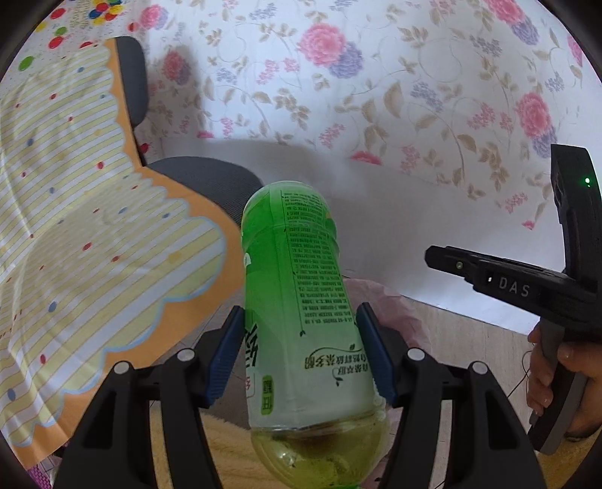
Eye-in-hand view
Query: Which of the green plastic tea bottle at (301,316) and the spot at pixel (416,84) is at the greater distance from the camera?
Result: Farther: the spot at pixel (416,84)
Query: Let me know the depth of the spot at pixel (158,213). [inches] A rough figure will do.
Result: About 9 inches.
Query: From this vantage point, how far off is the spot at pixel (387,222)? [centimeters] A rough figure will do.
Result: 59 centimeters.
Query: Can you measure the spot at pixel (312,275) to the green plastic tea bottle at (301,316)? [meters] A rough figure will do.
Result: Estimated: 0.02 meters.
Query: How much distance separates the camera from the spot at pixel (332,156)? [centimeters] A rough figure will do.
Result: Around 53 centimeters.
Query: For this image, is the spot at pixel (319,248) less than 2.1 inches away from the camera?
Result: no
